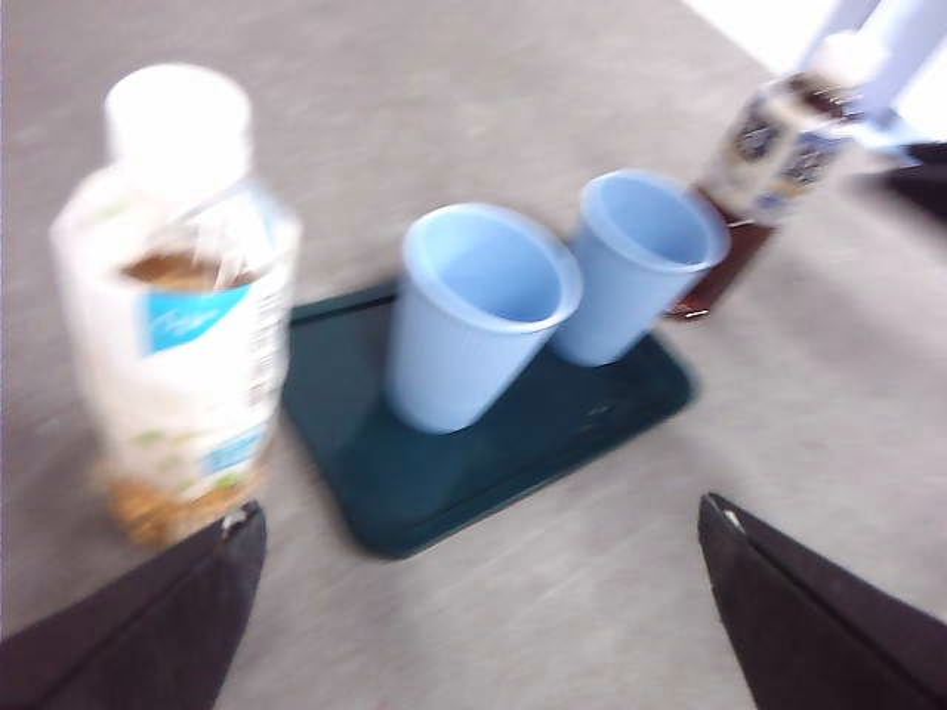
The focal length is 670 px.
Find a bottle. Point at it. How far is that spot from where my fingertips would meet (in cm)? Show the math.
Where the fingertips would meet: at (489, 517), depth ~ 12.3 cm
Bottle: at (793, 126), depth ~ 38.8 cm
Ahead = object depth - fingertip depth = 38.8 - 12.3 = 26.5 cm
Right of the fingertips ~ 17.7 cm
Down from the fingertips ~ -16.2 cm
Distance = sqrt(ahead**2 + right**2 + down**2) = sqrt(26.5**2 + 17.7**2 + (-16.2)**2) = 35.7 cm
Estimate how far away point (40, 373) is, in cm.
33.8
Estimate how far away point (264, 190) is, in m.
0.46
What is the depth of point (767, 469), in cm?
44.7
